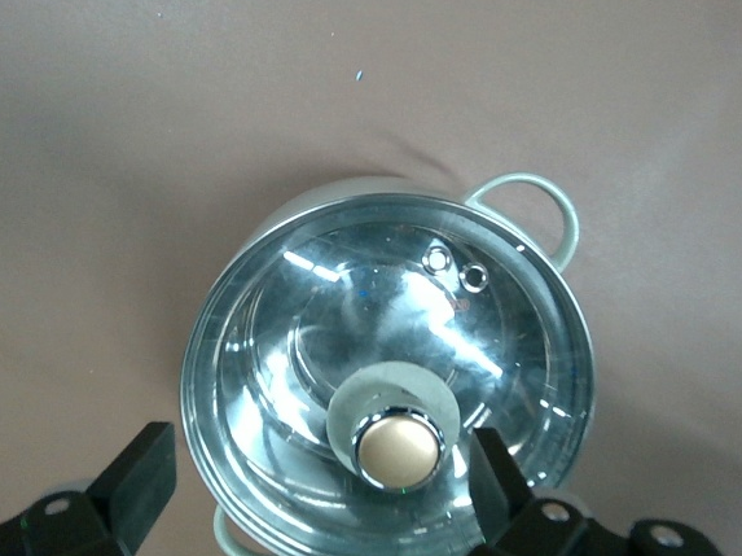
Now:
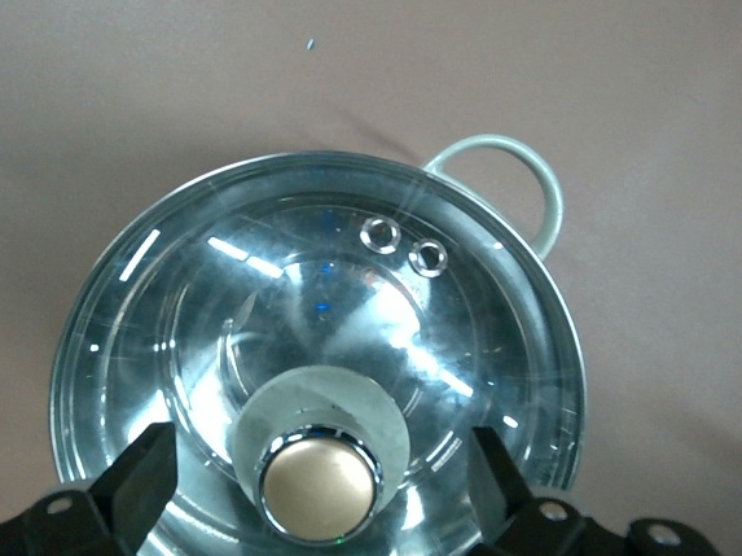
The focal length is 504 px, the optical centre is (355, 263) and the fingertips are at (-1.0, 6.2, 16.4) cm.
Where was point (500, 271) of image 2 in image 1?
[528, 282]
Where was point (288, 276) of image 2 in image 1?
[342, 279]
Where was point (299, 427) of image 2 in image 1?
[381, 408]
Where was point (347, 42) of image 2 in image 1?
[391, 72]
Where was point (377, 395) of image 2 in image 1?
[436, 383]
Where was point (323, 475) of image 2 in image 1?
[402, 442]
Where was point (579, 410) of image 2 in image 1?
[590, 387]
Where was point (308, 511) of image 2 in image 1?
[392, 468]
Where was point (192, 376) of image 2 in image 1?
[271, 367]
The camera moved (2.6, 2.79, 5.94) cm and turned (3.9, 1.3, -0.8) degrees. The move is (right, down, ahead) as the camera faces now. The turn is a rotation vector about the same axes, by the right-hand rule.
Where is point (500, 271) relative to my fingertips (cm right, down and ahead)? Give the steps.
Match in image 1: (528, 282)
Lens distortion: small
Corrected for the turn = (528, 282) rotated by (-3.9, -1.3, 0.8) degrees = (516, 319)
Shift in y = 319 − 271 = 48 px
Pixels from centre = 319 − 263 = 56 px
Depth = (focal length × move down − pixels from centre × move ahead) ÷ shift = (504 × 2.79 − 56 × 5.94) ÷ 48 = (1406.16 − 332.64) ÷ 48 = 1073.52 ÷ 48 = 22.4 cm
Right of the camera = (x − centre x) × depth ÷ focal length = (500 − 355) × 22.4 ÷ 504 = 6.4 cm
Down from the camera = (y − centre y) × depth ÷ focal length = (271 − 263) × 22.4 ÷ 504 = 0.4 cm
Offset = (right, down, depth) − fingertips = (6.4, 0.4, 22.4) − (-1.0, 6.2, 16.4) = (7.4, -5.8, 6.0) cm
Is that point where the fingertips would close? no
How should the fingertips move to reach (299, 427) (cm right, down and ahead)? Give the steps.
Match in image 1: (381, 408)
Lens distortion: small
Corrected for the turn = (381, 408) rotated by (-3.9, -1.3, 0.8) degrees = (368, 446)
Shift in x = 368 − 299 = 69 px
Pixels from centre = 368 − 355 = 13 px
Depth = (focal length × move right − pixels from centre × move ahead) ÷ shift = (504 × 2.6 − 13 × 5.94) ÷ 69 = (1310.4 − 77.22) ÷ 69 = 1233.18 ÷ 69 = 17.9 cm
Right of the camera = (x − centre x) × depth ÷ focal length = (299 − 355) × 17.9 ÷ 504 = -2.0 cm
Down from the camera = (y − centre y) × depth ÷ focal length = (427 − 263) × 17.9 ÷ 504 = 5.8 cm
Offset = (right, down, depth) − fingertips = (-2.0, 5.8, 17.9) − (-1.0, 6.2, 16.4) = (-1.0, -0.4, 1.5) cm
Is that point where the fingertips would close? maybe
